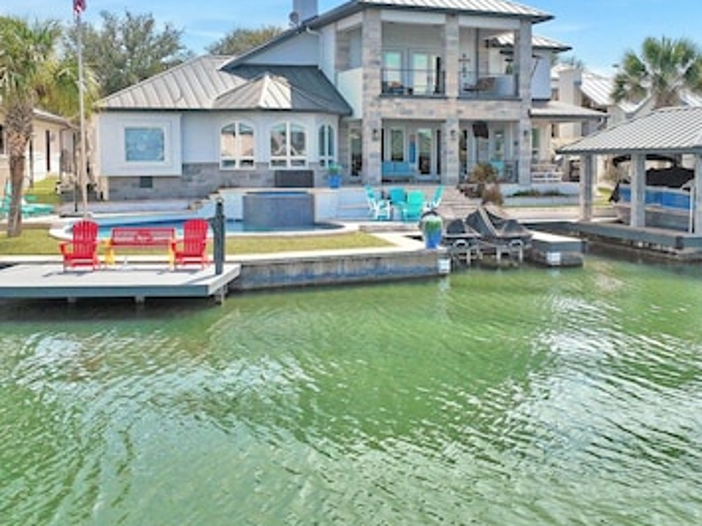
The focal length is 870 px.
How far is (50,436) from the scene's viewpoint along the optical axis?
10704mm

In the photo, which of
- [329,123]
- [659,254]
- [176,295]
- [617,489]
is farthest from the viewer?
[329,123]

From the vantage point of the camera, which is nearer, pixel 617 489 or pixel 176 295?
pixel 617 489

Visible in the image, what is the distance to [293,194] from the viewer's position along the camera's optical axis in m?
27.8

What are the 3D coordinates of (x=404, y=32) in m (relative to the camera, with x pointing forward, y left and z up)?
(35.09, -2.18, 9.40)

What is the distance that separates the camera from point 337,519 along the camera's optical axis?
827 cm

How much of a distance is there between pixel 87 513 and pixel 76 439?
6.94 feet

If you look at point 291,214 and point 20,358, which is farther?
point 291,214

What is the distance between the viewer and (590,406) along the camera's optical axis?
1139 cm

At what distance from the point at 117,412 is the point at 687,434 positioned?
706cm

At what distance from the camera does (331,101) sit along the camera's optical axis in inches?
1351

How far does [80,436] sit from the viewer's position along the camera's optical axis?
10.7m

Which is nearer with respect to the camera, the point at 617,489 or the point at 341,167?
the point at 617,489

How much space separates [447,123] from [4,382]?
931 inches

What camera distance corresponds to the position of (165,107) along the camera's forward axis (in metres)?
32.3

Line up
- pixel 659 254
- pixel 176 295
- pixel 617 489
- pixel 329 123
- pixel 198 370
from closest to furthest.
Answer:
pixel 617 489 < pixel 198 370 < pixel 176 295 < pixel 659 254 < pixel 329 123

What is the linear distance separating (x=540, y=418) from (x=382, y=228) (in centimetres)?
1543

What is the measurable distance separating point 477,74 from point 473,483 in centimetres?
3009

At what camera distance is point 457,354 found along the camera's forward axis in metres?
14.2

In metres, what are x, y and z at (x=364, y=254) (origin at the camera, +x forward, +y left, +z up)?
(20.95, -0.35, 0.22)

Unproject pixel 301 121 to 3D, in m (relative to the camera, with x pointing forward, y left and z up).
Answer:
(33.13, 1.86, 5.38)

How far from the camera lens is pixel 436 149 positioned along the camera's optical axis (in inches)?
1422

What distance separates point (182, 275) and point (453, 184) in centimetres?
1714
